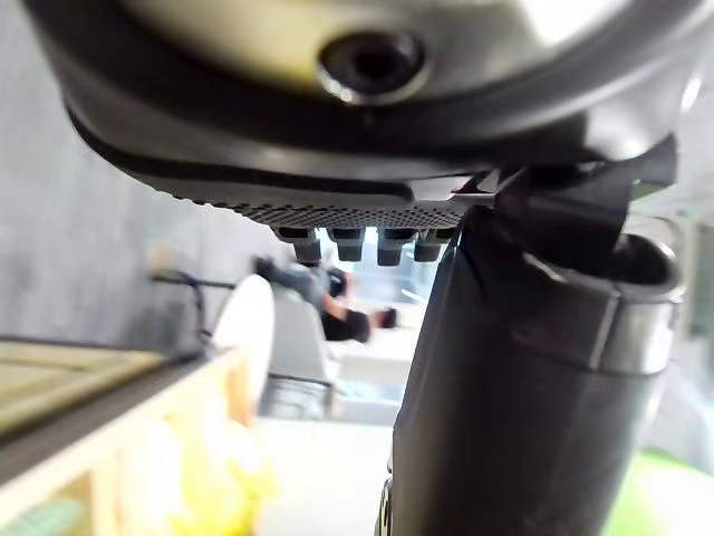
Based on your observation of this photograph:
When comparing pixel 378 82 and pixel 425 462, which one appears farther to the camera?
pixel 425 462

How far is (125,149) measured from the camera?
0.052m

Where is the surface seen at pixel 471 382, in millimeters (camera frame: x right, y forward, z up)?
(17, 56, -16)

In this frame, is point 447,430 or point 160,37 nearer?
point 160,37

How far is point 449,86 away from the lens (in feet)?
0.140

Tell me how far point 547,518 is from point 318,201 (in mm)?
68

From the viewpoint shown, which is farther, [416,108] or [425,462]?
[425,462]

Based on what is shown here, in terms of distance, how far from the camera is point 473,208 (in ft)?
0.208

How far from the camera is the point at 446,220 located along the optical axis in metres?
0.083

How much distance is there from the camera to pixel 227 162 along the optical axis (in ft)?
0.170

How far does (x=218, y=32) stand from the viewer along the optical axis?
38mm

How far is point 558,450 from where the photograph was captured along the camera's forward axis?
0.052 metres

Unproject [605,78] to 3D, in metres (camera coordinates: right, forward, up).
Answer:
(0.029, 0.041, 0.026)

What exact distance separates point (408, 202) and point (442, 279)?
1.7cm

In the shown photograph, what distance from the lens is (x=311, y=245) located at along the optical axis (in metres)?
0.125

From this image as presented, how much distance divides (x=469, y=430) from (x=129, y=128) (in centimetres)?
7.0

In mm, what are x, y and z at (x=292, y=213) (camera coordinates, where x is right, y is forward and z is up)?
(-18, 77, 17)

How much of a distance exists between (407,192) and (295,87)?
1.00 inches

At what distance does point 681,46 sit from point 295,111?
4.7cm

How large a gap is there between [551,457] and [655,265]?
3.5 centimetres

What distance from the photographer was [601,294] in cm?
4.5
